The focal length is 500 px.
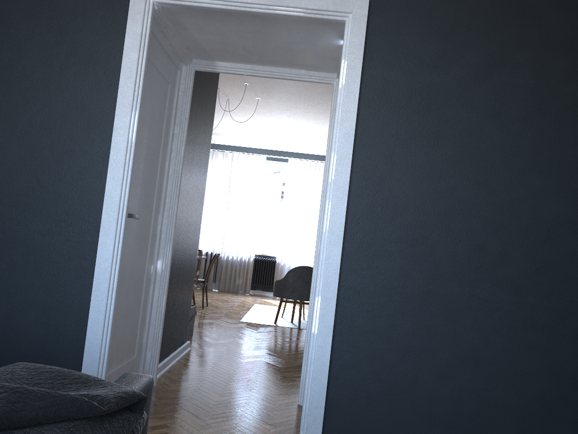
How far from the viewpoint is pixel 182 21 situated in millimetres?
2836

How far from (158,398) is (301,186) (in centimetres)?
713

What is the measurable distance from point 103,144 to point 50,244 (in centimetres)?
56

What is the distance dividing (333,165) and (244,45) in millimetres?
1158

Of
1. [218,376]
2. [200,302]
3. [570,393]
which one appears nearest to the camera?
[570,393]

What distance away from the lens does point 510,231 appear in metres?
2.40

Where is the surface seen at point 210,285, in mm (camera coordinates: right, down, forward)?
(-1549, 1200, 9917)

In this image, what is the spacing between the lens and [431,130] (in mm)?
2434

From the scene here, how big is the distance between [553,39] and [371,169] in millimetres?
1091

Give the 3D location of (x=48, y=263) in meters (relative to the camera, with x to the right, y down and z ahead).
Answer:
(-1.18, 0.19, 2.46)

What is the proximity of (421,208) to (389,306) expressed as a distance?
50 centimetres

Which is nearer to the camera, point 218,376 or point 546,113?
point 546,113

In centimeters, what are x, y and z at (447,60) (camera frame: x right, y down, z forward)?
(78, -80, 245)

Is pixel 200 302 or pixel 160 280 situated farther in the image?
pixel 200 302

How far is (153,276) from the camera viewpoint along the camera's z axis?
330cm

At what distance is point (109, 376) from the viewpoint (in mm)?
2734

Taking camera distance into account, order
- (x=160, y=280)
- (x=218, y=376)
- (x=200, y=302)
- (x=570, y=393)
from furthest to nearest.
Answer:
(x=200, y=302) > (x=218, y=376) > (x=160, y=280) > (x=570, y=393)

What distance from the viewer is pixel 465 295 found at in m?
2.39

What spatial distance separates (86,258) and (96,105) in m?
0.76

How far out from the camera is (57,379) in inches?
49.9

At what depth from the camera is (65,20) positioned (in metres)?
2.51

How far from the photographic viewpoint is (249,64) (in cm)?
340

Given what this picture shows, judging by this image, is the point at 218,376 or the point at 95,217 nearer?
the point at 95,217
